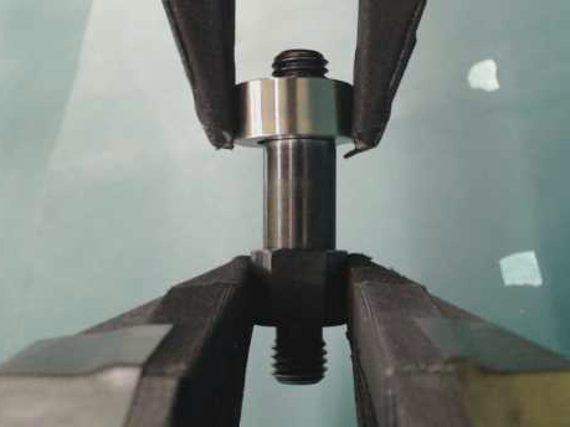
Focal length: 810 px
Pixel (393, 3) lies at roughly fourteen centimetres from the camera.
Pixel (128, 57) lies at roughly thirty-seven centimetres from the camera.
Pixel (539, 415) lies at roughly seven centimetres from the camera.
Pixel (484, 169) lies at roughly twenty-eight centimetres from the camera.
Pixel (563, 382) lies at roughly eight centimetres from the camera.
